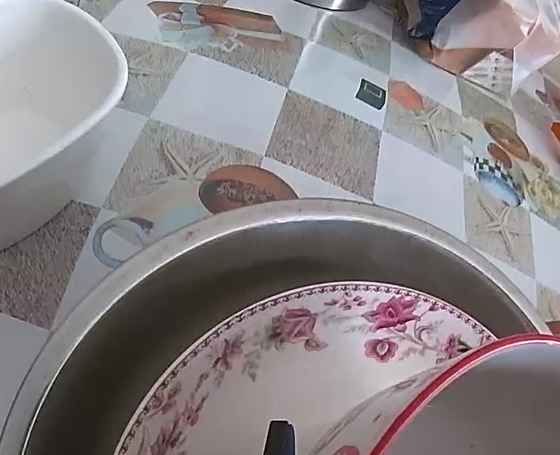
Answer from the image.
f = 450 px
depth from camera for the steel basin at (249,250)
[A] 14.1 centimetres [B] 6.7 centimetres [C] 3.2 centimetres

[A] 14.1 centimetres

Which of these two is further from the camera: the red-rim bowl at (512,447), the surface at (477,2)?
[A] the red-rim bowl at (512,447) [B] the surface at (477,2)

[B] the surface at (477,2)

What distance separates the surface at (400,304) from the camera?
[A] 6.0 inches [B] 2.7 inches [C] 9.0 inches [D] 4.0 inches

[A] 6.0 inches

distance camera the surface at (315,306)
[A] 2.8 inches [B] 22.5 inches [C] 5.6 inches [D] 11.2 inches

[C] 5.6 inches

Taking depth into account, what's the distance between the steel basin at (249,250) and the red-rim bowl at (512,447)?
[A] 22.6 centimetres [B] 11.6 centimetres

[B] 11.6 centimetres

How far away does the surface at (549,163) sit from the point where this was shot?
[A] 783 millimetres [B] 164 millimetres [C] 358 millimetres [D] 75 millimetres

[C] 358 millimetres

